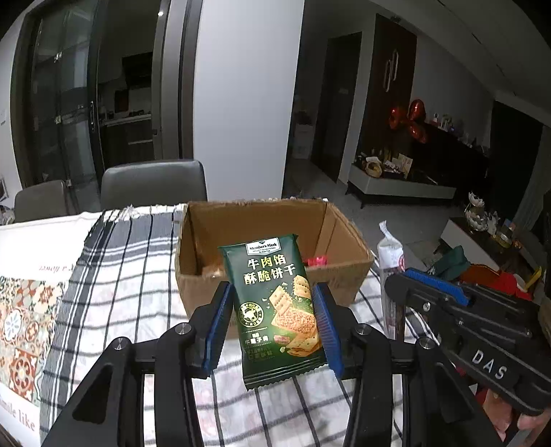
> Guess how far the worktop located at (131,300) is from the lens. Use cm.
31.8
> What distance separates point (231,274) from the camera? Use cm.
12.3
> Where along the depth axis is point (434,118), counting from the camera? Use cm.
218.2
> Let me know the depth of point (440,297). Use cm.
9.7
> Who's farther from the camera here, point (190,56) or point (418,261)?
point (418,261)
